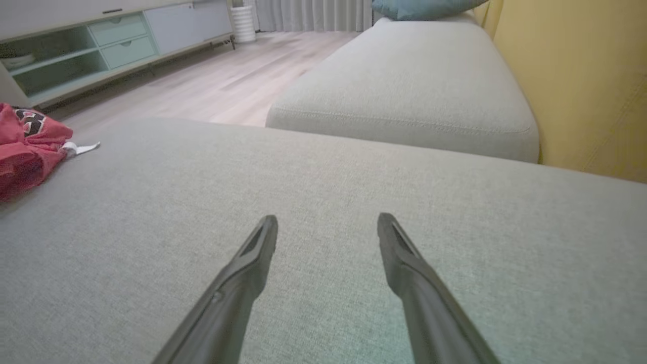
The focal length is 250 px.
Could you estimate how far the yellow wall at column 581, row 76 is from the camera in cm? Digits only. 37.3
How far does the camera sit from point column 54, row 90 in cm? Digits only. 148.1
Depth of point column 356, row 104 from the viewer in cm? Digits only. 50.1
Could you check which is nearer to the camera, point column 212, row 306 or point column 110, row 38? point column 212, row 306
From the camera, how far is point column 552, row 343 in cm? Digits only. 13.3
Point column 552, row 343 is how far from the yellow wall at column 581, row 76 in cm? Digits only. 46.4
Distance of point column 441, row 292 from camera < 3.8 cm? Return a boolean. false
